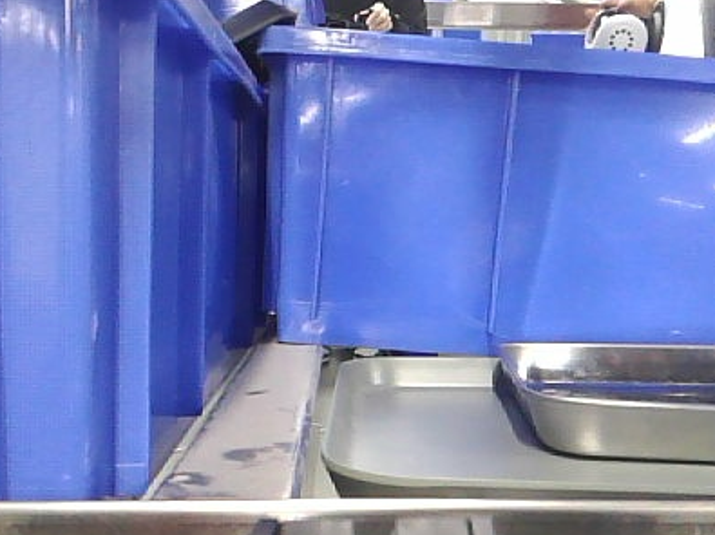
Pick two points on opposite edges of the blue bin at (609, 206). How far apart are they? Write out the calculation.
Real size: about 16.1 cm
Edge pixels: (601, 340), (619, 53)
Apparent size = sqrt((619 - 601)^2 + (340 - 53)^2) = 288 px
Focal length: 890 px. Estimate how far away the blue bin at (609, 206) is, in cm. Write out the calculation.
Distance = focal length * real size / apparent size = 890 * 16.1 / 288 = 49.8 cm
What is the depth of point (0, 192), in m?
0.227
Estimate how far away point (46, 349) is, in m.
0.235
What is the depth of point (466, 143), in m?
0.495
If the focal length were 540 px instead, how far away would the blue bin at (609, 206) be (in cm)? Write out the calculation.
Distance = focal length * real size / apparent size = 540 * 16.1 / 288 = 30.2 cm
